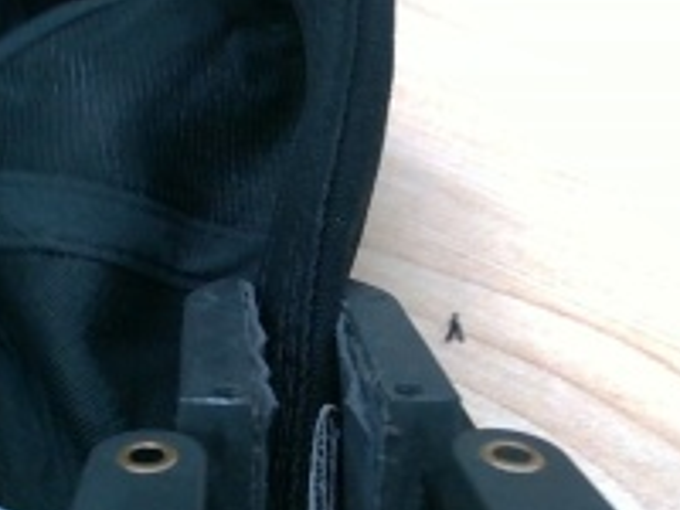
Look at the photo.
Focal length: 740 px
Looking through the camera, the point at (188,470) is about 65 millimeters away.
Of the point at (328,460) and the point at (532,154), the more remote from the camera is the point at (532,154).
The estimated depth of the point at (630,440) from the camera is 141 millimeters.
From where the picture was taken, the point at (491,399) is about 146 millimeters away.
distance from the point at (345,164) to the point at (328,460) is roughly 38 millimeters
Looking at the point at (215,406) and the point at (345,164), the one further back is the point at (345,164).
